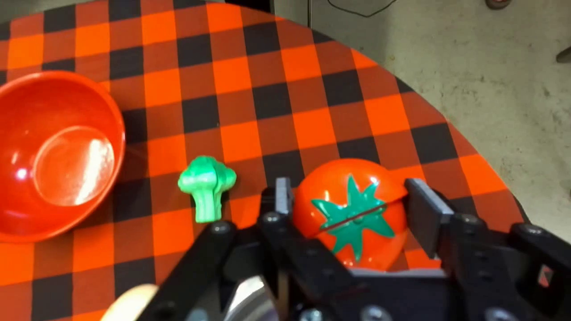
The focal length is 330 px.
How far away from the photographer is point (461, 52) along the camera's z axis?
3.881 ft

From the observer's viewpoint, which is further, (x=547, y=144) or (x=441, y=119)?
(x=547, y=144)

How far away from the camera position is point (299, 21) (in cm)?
124.4

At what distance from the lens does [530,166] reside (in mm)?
1072

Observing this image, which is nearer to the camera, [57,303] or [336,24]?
[57,303]

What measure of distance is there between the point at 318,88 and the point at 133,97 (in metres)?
0.212

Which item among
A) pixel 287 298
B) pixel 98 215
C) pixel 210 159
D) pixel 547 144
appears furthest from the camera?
pixel 547 144

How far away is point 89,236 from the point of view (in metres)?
0.332

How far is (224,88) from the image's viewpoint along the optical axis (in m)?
0.374

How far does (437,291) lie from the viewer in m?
0.091

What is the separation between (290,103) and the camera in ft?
1.199

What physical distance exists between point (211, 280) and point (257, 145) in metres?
0.267

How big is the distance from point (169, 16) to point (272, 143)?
218 mm

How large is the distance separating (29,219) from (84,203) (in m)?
0.048

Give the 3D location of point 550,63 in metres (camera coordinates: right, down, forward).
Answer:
(0.938, -0.348, 1.161)

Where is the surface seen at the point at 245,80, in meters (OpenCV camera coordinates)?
(-0.046, -0.093, 0.376)

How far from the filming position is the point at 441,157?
1.122ft
